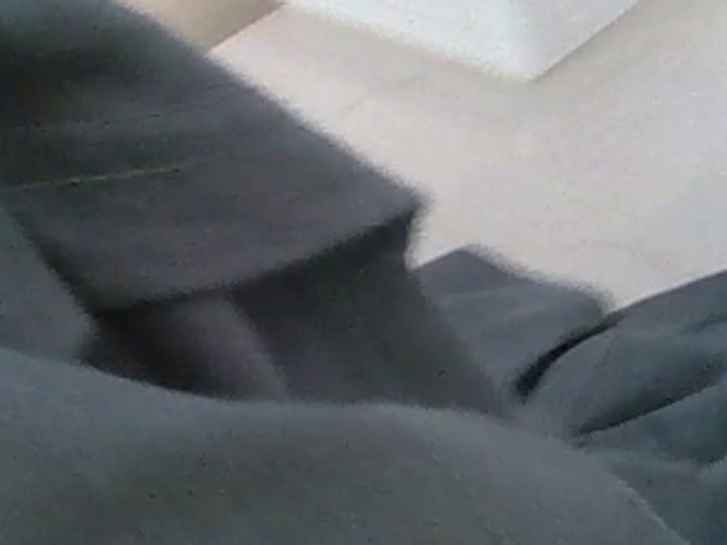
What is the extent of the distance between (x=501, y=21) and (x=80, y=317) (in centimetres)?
49.2

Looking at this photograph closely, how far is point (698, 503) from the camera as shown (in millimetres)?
335

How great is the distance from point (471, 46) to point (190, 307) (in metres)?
0.523

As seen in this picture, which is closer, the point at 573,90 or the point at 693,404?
the point at 693,404

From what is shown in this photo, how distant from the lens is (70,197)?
0.099 metres

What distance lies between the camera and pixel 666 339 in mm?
397

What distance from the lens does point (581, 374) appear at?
39.3 centimetres

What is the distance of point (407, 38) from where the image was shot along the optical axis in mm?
657

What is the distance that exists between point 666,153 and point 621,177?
2.7 cm

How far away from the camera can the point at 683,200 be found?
489mm

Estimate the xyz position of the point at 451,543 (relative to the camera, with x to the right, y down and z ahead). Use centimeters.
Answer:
(0.8, 2.4, 8.7)

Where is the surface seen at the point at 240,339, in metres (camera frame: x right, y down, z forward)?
(-0.013, 0.007, 0.104)

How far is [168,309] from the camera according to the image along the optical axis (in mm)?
102

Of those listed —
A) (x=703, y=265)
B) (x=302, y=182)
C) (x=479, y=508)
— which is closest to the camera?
(x=479, y=508)

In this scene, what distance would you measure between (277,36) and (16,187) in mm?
672

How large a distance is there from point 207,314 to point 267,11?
2.567 ft

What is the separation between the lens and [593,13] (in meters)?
0.590

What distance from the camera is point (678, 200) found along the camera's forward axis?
0.490 meters

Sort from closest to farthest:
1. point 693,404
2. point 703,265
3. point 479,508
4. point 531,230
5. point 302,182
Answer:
1. point 479,508
2. point 302,182
3. point 693,404
4. point 703,265
5. point 531,230

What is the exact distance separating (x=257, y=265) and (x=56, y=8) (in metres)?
0.034

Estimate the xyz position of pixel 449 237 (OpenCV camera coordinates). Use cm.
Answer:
(4.3, -1.8, 51.6)

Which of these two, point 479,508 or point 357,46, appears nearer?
point 479,508

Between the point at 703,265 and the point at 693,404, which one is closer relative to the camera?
the point at 693,404
